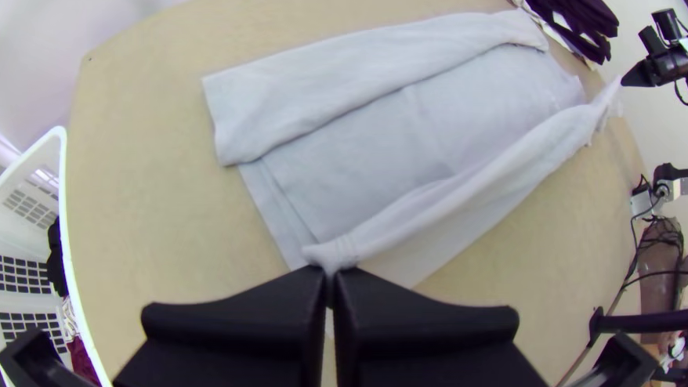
<question>Which is more close to camera, the spot at pixel (x=361, y=9) or the spot at pixel (x=526, y=205)?</question>
<answer>the spot at pixel (x=526, y=205)</answer>
<question>Camera-to-spot at pixel (x=468, y=276) range?</question>
<answer>24 cm</answer>
<question>Depth to the spot at pixel (x=163, y=7), please.</question>
<answer>34 cm</answer>
<question>Based on this photo, what's the distance between the spot at pixel (x=328, y=16) and the spot at pixel (x=470, y=73)?</question>
<answer>21 cm</answer>
